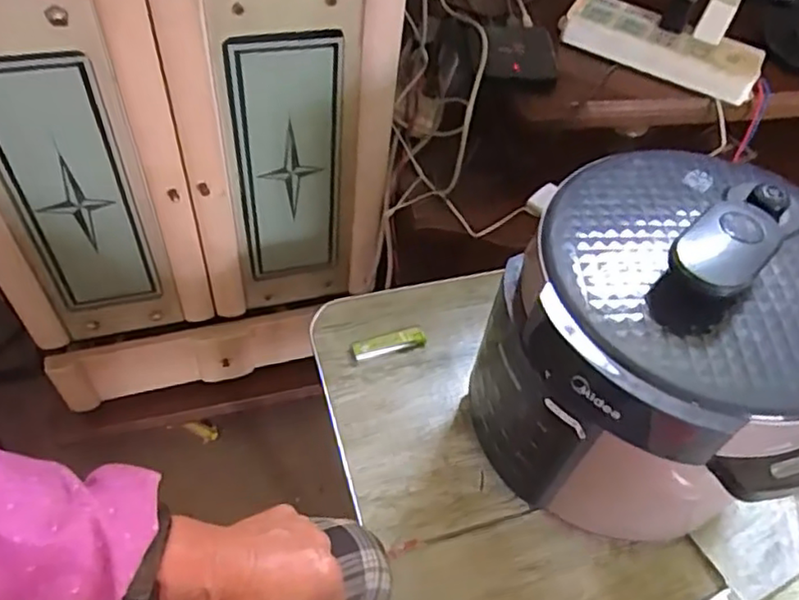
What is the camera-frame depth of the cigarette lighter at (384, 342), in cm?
71.8
